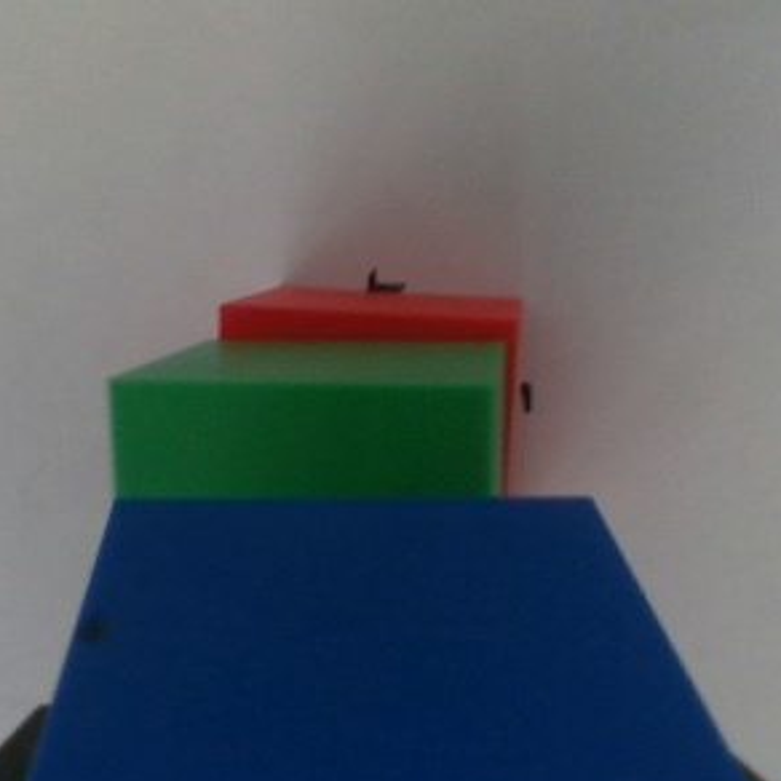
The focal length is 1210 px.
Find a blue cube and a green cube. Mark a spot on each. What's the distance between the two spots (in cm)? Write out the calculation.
Blue cube: at (386, 763), depth ≈ 9.3 cm
Green cube: at (250, 418), depth ≈ 15.0 cm
Gap in the image plane ≈ 3.2 cm
Depth gap = 15.0 - 9.3 = 5.7 cm
Total distance = √(gap in the image plane² + depth gap²) = √(3.2² + 5.7²) = 6.5 cm
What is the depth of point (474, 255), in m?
0.230
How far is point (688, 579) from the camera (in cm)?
24.2
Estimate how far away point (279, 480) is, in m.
0.153
